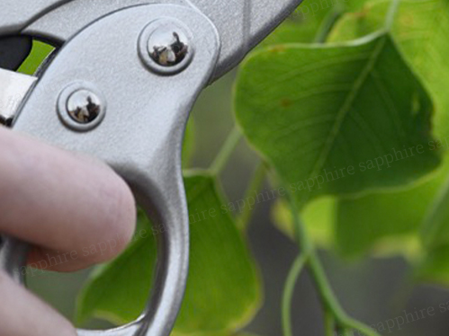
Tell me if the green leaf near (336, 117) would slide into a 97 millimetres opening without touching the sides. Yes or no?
Yes.
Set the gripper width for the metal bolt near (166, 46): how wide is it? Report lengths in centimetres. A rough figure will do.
Just about 1 centimetre.
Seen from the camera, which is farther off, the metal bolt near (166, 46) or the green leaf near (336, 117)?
The green leaf sits farther back.
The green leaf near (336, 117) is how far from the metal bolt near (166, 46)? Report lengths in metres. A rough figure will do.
About 0.08 metres, straight-line.
